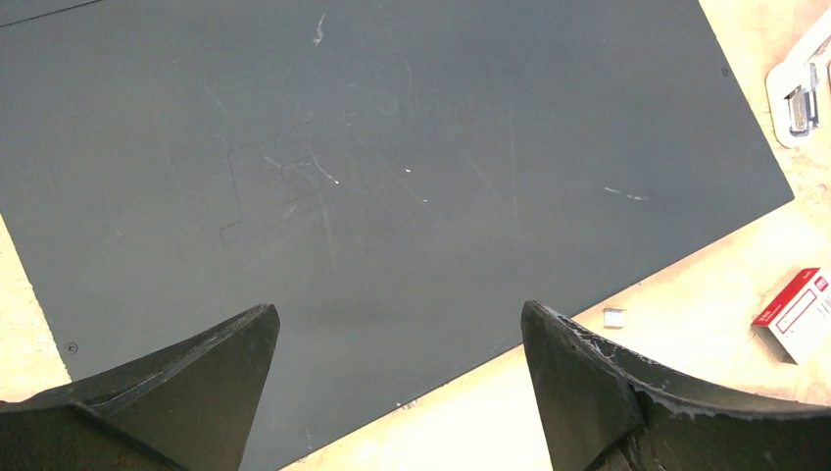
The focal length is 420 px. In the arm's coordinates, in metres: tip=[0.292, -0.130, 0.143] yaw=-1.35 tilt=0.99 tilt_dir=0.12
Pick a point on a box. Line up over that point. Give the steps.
Box: pixel (792, 324)
Spot straight below the gripper: (382, 309)
Error right in the picture ≈ 0.305 m
Error up in the picture ≈ -0.010 m
Picture right, in the arm's axes = (cos(yaw), sin(yaw)) = (cos(-1.35), sin(-1.35)) = (0.219, -0.976)
Picture up, in the arm's axes = (-sin(yaw), cos(yaw)) = (0.976, 0.219)
Move = error right · picture right + error up · picture up = 0.305 · (0.219, -0.976) + (-0.010) · (0.976, 0.219) = (0.057, -0.300) m
Goal = tip + move = (0.292, -0.130) + (0.057, -0.300) = (0.349, -0.430) m
Distance to move = √(0.057² + (-0.300)²) = 0.305 m
Lined up to begin with (within 0.02 m)? 0.305 ≥ 0.02, so no
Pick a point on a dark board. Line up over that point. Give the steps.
Dark board: pixel (454, 164)
Spot straight below the gripper: (382, 309)
Error right in the picture ≈ 0.041 m
Error up in the picture ≈ 0.085 m
Picture right, in the arm's axes = (cos(yaw), sin(yaw)) = (cos(-1.35), sin(-1.35)) = (0.219, -0.976)
Picture up, in the arm's axes = (-sin(yaw), cos(yaw)) = (0.976, 0.219)
Move = error right · picture right + error up · picture up = 0.041 · (0.219, -0.976) + 0.085 · (0.976, 0.219) = (0.092, -0.021) m
Goal = tip + move = (0.292, -0.130) + (0.092, -0.021) = (0.384, -0.151) m
Distance to move = √(0.092² + (-0.021)²) = 0.094 m
Lined up to begin with (within 0.02 m)? 0.094 ≥ 0.02, so no
